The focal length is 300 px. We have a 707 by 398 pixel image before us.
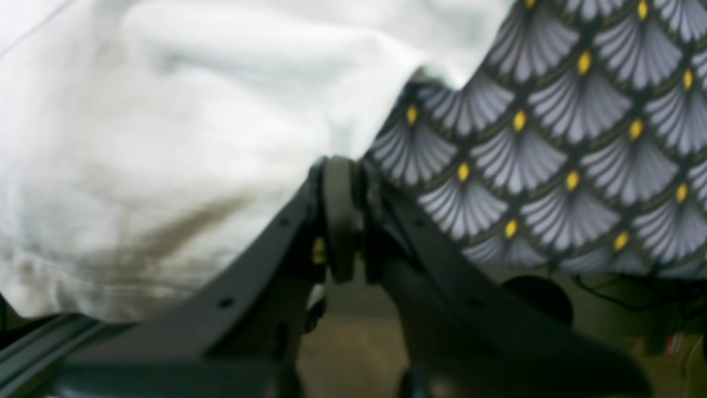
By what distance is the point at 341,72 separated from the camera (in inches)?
4.14

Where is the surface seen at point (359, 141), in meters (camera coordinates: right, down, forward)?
(0.002, -0.021, 0.109)

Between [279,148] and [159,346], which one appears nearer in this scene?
[159,346]

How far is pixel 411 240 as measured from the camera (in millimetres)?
77

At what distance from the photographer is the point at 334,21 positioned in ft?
0.336

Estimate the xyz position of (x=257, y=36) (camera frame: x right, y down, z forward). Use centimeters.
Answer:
(-3.4, -5.8, 10.7)

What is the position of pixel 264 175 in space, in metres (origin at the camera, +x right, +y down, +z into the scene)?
(-0.035, -0.009, 0.117)

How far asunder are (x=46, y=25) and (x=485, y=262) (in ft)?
0.673

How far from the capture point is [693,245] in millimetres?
110

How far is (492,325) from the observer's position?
5.4 centimetres

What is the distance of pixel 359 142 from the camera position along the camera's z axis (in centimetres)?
10.9

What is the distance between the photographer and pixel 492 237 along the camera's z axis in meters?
0.118

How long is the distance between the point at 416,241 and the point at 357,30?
0.073 metres

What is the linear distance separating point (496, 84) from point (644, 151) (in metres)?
0.058

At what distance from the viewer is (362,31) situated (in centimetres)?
10.1

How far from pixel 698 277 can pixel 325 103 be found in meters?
0.158

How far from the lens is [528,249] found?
0.117 metres

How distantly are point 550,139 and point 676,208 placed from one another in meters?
0.052

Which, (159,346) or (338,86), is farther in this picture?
(338,86)
